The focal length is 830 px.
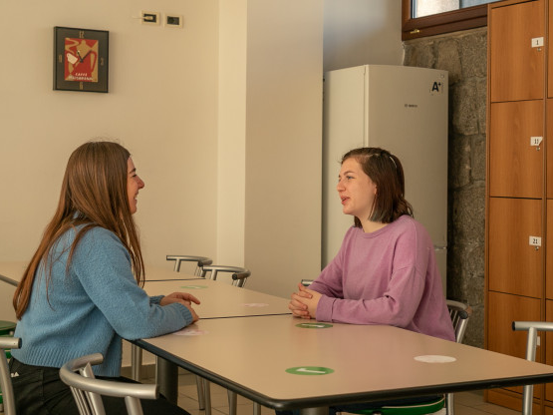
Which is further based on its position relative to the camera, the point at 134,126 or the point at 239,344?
the point at 134,126

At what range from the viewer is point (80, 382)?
145 cm

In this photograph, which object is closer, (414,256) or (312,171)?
(414,256)

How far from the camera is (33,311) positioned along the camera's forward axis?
7.28 feet

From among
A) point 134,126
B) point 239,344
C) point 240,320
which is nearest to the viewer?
point 239,344

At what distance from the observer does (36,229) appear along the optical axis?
4580 millimetres

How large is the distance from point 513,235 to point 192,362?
2784mm

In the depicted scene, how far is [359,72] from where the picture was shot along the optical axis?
475 cm

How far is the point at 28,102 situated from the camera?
14.9 feet

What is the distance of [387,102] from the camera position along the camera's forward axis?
4.75m

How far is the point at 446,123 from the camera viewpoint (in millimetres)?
4965

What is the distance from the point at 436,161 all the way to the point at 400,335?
2829 mm

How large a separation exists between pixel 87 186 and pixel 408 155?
9.44 feet

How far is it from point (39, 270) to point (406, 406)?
1.07m

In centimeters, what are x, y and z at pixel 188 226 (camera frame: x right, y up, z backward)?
(-54, -12, -503)

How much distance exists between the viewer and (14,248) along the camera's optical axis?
4522 millimetres

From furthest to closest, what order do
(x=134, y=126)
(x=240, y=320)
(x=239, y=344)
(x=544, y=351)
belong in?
(x=134, y=126) → (x=544, y=351) → (x=240, y=320) → (x=239, y=344)

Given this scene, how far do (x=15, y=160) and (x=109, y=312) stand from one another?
2.66 meters

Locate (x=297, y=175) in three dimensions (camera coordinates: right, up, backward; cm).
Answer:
(12, 19, -492)

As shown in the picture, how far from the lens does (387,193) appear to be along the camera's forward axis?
2.61 metres

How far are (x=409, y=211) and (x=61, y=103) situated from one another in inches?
105

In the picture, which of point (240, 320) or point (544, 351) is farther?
point (544, 351)

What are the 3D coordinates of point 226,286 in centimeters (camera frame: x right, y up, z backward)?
(-20, -32, -329)
